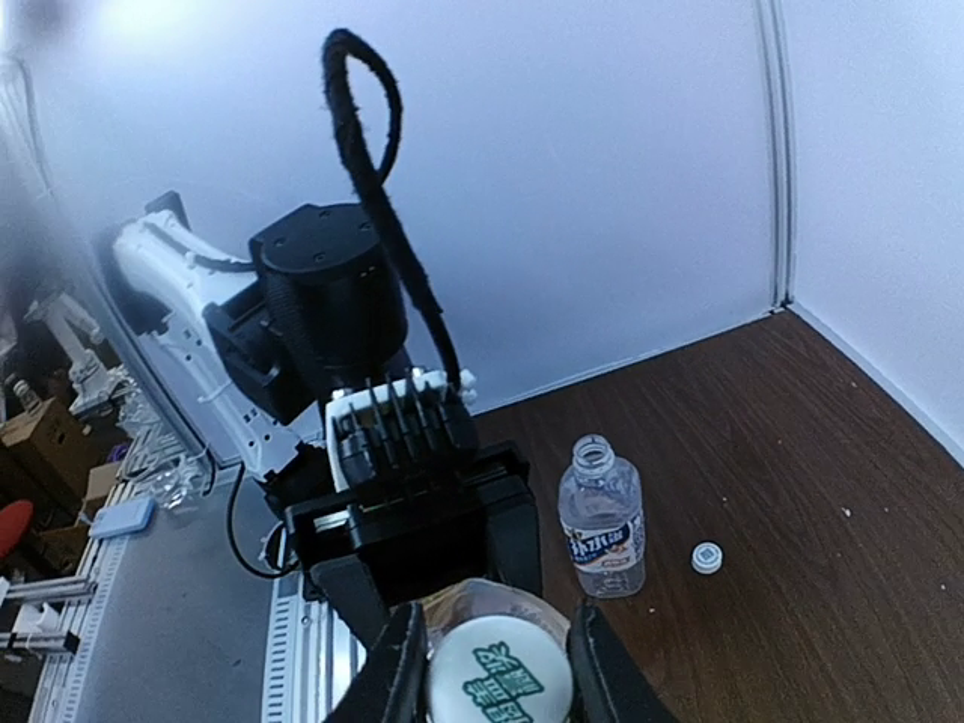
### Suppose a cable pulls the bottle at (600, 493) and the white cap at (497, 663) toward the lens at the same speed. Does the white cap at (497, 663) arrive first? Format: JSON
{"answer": "yes"}

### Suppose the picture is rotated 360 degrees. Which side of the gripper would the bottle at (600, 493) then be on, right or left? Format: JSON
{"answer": "right"}

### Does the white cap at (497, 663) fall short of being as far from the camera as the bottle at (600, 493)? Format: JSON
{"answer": "yes"}

